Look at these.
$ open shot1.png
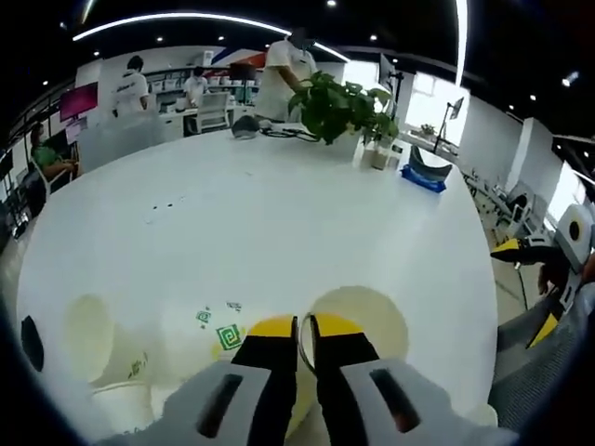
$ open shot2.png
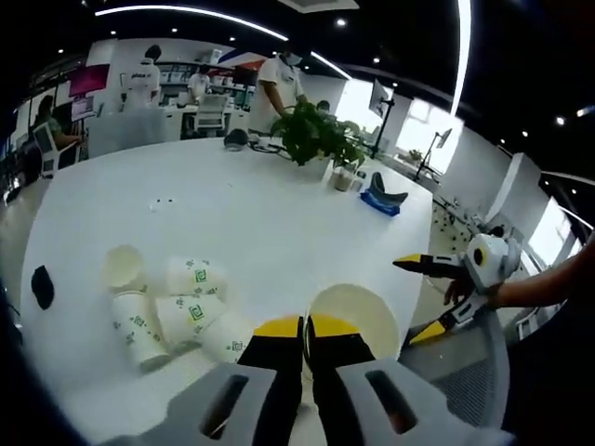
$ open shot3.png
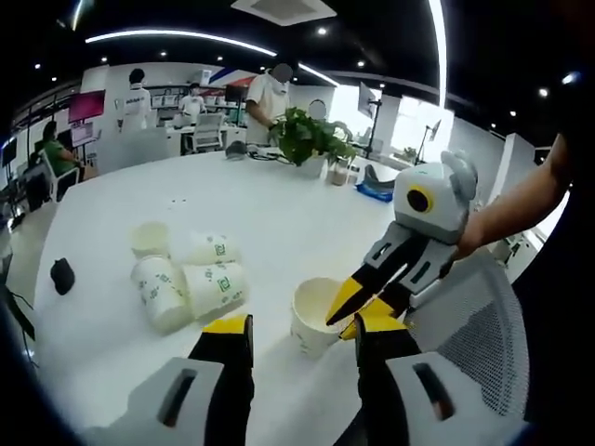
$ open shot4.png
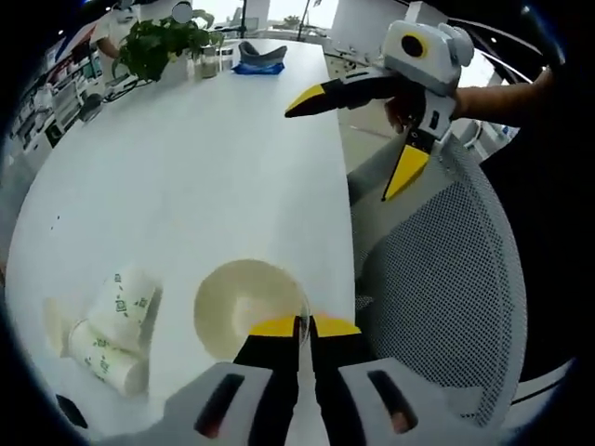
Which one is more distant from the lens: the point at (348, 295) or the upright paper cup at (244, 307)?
The point at (348, 295) sits farther back.
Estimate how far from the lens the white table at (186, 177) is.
Roughly 26 cm.
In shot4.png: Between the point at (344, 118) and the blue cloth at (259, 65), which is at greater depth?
The point at (344, 118), I'd say.
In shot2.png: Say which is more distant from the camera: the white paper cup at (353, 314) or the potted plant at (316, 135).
The potted plant, it's more distant.
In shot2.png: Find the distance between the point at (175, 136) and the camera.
Maybe 204 cm.
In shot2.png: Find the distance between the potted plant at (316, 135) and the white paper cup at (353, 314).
Just about 64 cm.
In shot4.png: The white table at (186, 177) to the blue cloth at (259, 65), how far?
51 cm or so.
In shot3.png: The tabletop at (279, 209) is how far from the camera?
Maybe 55 cm.
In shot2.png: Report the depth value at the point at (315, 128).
About 65 cm from the camera.
